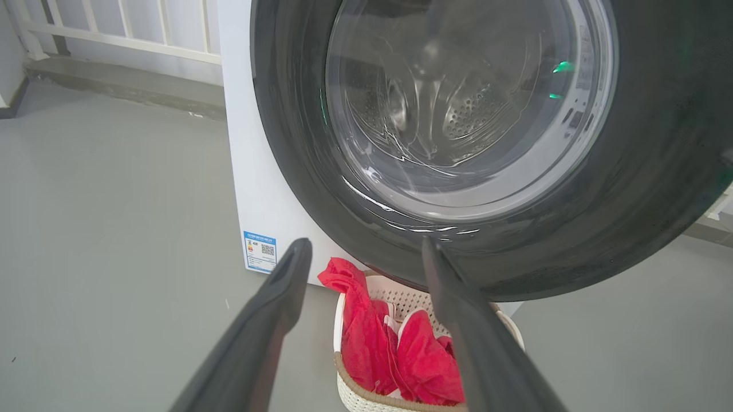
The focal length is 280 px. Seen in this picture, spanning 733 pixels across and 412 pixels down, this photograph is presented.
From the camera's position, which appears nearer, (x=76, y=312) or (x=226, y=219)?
(x=76, y=312)

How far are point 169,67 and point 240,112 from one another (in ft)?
3.667

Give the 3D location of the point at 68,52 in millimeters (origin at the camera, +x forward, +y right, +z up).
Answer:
(1107, -1299, 713)

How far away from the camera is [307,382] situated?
484 mm

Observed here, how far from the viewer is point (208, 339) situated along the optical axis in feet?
1.625

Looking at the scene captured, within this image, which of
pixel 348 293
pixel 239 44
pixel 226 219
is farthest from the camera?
pixel 226 219

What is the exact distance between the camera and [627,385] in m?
0.631

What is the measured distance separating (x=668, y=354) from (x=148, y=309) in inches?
52.06

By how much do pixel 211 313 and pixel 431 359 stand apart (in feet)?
1.387

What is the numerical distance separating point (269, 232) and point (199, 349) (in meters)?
0.239

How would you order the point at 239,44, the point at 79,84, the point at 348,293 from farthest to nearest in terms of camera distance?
the point at 79,84
the point at 348,293
the point at 239,44

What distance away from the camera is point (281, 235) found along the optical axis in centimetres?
53.6

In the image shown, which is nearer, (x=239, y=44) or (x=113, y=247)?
(x=239, y=44)

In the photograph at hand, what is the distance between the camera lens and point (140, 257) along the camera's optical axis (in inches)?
23.20

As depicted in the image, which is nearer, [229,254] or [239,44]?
[239,44]

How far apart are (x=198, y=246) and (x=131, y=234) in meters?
0.154

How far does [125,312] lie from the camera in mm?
495

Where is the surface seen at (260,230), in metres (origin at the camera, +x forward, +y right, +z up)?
(0.535, -0.207, -0.027)

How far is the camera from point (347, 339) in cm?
48.5

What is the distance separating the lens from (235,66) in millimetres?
361

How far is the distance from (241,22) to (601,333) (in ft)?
3.519

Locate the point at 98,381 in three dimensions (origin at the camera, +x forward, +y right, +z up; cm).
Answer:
(40.3, -41.8, -25.7)

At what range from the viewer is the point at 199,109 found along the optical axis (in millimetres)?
1084
